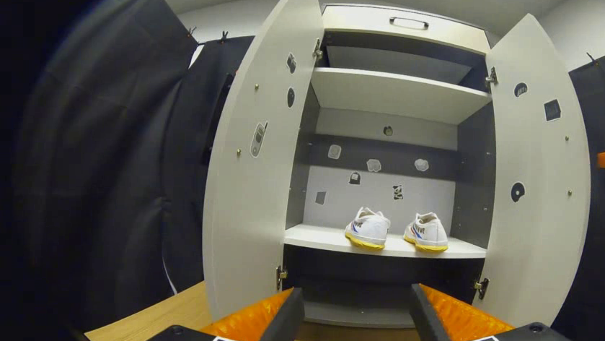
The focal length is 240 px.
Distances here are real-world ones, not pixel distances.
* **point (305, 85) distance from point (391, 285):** 68.7 centimetres.
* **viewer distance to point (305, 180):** 74.4 centimetres.
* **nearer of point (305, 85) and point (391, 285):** Point (305, 85).
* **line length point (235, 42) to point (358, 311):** 143.2 centimetres.
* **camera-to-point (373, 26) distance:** 51.6 centimetres.
